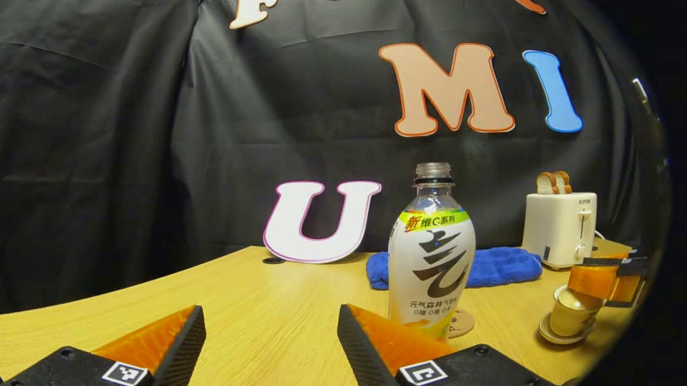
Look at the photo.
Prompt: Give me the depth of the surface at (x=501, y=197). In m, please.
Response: Approximately 0.724 metres.

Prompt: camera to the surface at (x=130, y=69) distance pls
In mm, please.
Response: It's 566 millimetres away.

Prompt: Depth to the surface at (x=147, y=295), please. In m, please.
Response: 0.339 metres.

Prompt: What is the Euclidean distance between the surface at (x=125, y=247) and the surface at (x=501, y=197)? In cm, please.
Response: Best guess: 115.5 centimetres.

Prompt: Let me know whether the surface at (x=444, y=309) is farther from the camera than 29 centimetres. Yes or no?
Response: No

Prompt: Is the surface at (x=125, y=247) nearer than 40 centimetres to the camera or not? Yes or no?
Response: No

